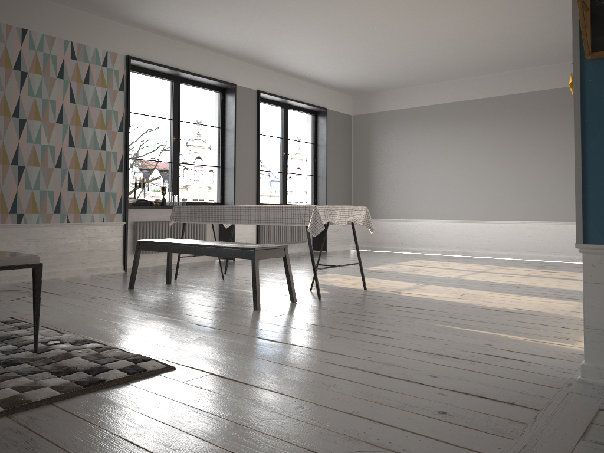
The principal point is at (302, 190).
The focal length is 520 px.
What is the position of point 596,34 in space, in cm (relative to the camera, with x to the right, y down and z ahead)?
(128, -68, 228)

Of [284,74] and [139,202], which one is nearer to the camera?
[139,202]

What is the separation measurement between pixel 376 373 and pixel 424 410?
452 millimetres

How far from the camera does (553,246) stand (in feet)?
25.9

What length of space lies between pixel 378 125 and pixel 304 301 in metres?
6.18

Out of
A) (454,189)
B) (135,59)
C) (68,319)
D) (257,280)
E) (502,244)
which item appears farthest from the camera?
(454,189)

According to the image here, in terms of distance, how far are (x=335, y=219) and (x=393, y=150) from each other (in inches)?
215

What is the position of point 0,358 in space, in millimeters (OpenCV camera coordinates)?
(-1443, 801, 2496)

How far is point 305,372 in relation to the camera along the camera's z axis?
2.38m

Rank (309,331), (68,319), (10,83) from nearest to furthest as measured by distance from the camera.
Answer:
(309,331)
(68,319)
(10,83)

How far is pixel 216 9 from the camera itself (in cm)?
588

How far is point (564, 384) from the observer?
2.23m

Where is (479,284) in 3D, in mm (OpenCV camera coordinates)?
(1807, 950, 5321)

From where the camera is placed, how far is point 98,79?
6.08m

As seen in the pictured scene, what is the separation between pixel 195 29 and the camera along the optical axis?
653cm

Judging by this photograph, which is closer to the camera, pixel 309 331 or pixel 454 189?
pixel 309 331

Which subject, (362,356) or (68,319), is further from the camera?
(68,319)

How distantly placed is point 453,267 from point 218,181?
357 centimetres

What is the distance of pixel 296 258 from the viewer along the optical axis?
823 cm

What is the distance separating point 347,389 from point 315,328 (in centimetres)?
112

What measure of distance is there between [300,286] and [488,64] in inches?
197

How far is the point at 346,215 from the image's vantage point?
4673 millimetres

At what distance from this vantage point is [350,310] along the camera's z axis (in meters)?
3.86
